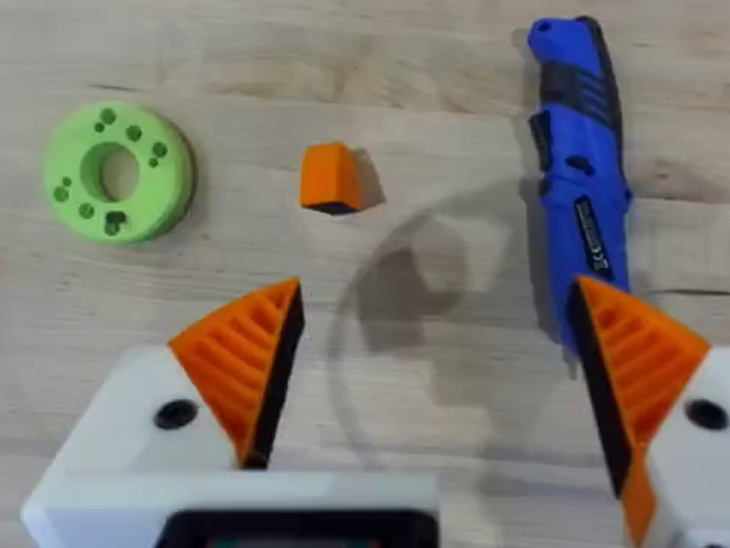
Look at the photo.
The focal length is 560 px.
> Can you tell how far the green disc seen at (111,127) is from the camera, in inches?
Somewhere near 13.6 in.
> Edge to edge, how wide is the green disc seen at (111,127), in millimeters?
About 90 mm across.
